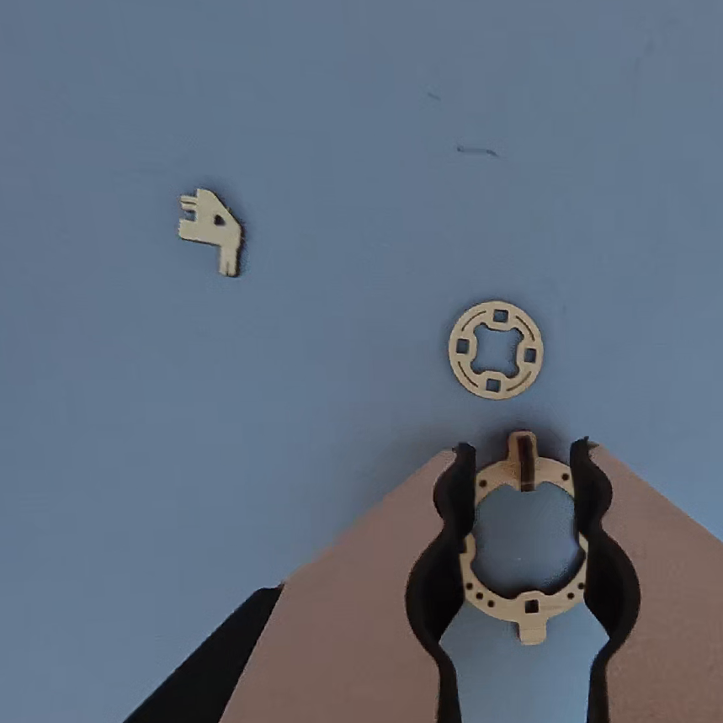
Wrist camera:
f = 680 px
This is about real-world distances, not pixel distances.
Q1. Straight-line distance, the point at 62,502 to the point at 525,305?
A1. Straight line: 0.111 m.

Q2. distance camera the point at 122,380
A2. The camera is 0.166 m from the point at 122,380.

Q3. How far from the camera would you say the point at 230,520 is?
A3. Roughly 0.162 m.

Q4. Please report the distance between the lens and the point at 525,305.
A4. I'd say 0.159 m.

Q5. I'd like the distance from the camera to the point at 254,156.
A5. 0.166 m from the camera.

Q6. What's the distance from my viewpoint to the point at 144,635?
A6. The point at 144,635 sits about 0.162 m away.

